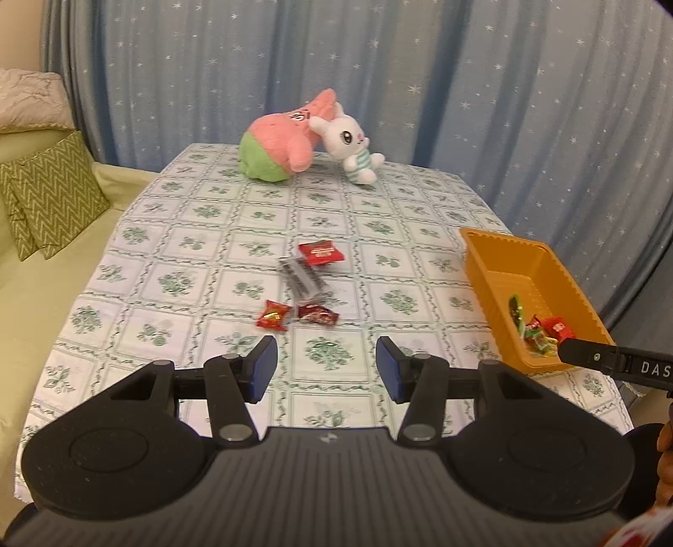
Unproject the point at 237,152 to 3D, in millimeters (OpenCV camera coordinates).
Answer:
(-237, -299, 764)

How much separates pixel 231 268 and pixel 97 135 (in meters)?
1.174

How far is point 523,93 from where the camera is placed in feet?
2.384

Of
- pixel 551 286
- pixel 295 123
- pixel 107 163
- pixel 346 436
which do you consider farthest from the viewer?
pixel 107 163

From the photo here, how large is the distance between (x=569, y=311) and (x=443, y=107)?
69.4 centimetres

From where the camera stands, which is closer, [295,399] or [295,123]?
[295,399]

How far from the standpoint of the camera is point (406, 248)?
0.521m

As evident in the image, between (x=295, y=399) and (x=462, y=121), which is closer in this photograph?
(x=295, y=399)

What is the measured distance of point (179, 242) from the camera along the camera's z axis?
0.446m

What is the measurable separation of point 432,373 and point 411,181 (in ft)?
2.438

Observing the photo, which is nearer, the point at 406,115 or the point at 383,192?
the point at 383,192

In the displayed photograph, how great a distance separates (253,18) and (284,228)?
73.6cm

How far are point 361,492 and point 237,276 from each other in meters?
0.392

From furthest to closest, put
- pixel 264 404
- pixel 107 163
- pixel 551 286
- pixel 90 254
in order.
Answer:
pixel 107 163
pixel 90 254
pixel 551 286
pixel 264 404

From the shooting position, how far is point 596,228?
91.2cm

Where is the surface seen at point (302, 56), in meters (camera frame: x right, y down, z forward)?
(-0.076, -0.626, 0.788)

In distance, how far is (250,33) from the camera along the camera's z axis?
745mm

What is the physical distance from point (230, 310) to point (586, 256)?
4.447 feet

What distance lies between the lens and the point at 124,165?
3.712ft

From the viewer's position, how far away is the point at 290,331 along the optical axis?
0.359 meters

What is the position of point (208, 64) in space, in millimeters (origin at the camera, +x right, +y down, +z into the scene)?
(-383, -649, 806)

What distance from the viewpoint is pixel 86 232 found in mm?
923

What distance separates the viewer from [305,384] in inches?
12.14
